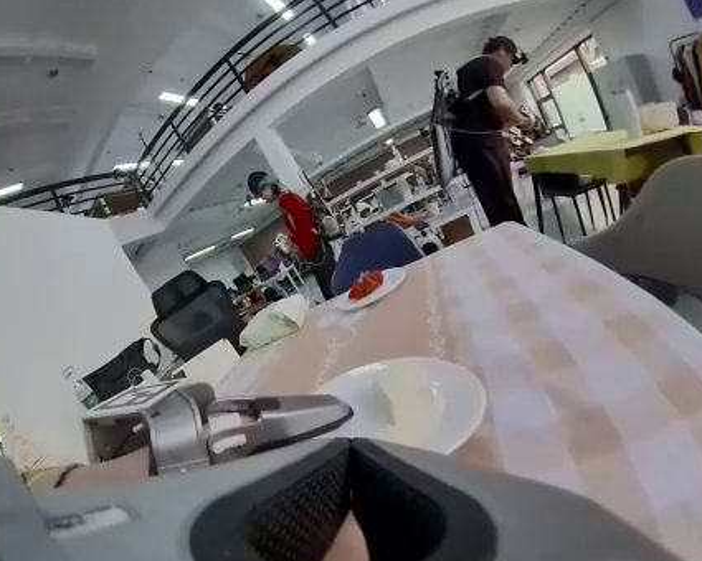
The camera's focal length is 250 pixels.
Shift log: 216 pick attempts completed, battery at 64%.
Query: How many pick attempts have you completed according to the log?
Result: 216 pick attempts
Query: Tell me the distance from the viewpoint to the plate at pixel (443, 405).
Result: 17.0 cm
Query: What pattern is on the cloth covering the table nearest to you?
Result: It has a checked pattern in pale beige and white.
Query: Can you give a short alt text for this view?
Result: A wrist-level view of a gripper over a cloth-covered table with white plates, with two people standing in a busy workspace behind.
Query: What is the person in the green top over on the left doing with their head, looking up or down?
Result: The top is red, not green; they're looking down.
